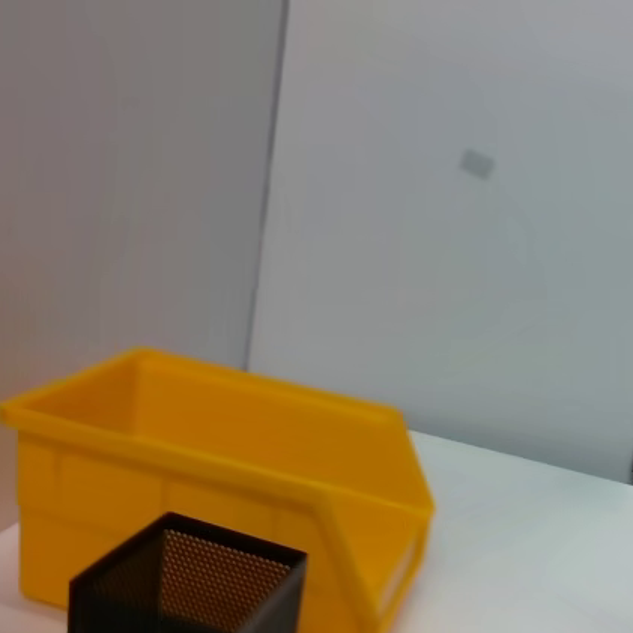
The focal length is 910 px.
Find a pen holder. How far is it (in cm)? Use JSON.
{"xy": [182, 623], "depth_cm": 35.2}
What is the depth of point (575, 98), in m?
0.828
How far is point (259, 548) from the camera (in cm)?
41.7
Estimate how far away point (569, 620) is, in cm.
60.5
